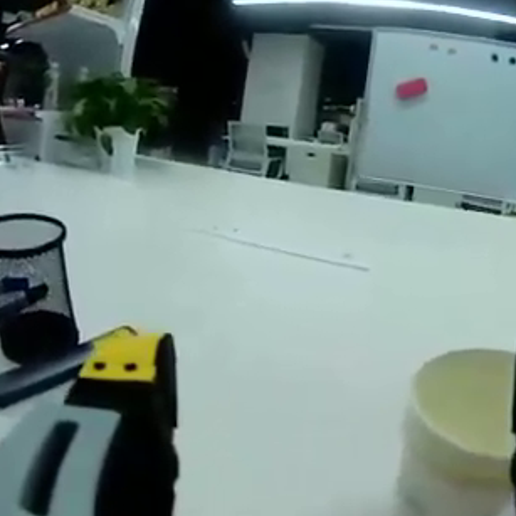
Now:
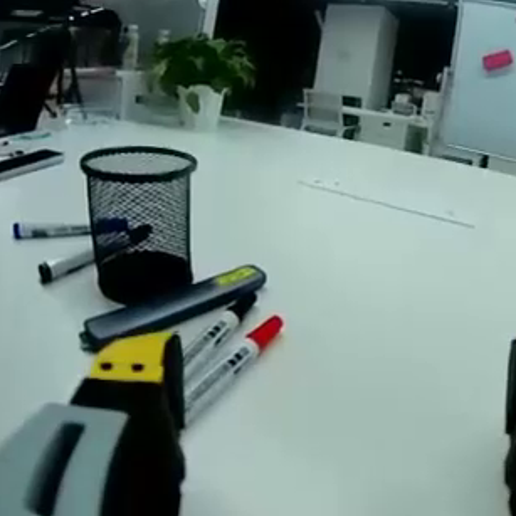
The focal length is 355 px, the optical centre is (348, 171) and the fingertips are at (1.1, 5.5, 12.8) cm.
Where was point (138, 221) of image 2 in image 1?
[34, 281]
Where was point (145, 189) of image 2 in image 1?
[22, 261]
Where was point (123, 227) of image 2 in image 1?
[23, 286]
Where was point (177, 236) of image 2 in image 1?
[61, 298]
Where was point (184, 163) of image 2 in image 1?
[57, 233]
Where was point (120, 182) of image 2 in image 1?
out of view
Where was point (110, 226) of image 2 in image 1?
[12, 284]
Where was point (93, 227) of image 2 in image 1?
out of view
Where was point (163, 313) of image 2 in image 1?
[48, 373]
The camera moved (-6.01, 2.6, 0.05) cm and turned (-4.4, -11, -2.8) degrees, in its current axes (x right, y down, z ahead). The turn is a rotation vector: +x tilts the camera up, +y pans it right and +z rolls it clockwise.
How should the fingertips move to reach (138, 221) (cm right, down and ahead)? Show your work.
Match in image 1: (34, 281)
Lens distortion: too large to triangulate
Estimated depth: about 19.4 cm
Right of the camera: about -13.2 cm
Down from the camera: about 3.1 cm
Offset = (right, down, depth) - fingertips = (-13.2, 3.1, 19.4) - (1.1, 5.5, 12.8) = (-14.3, -2.4, 6.6) cm
If I closed now, would that point be between the fingertips? no
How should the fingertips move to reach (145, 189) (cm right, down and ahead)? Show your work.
Match in image 1: (22, 261)
Lens distortion: too large to triangulate
Estimated depth: about 19.1 cm
Right of the camera: about -12.4 cm
Down from the camera: about 1.1 cm
Offset = (right, down, depth) - fingertips = (-12.4, 1.1, 19.1) - (1.1, 5.5, 12.8) = (-13.5, -4.4, 6.3) cm
If I closed now, would that point be between the fingertips? no
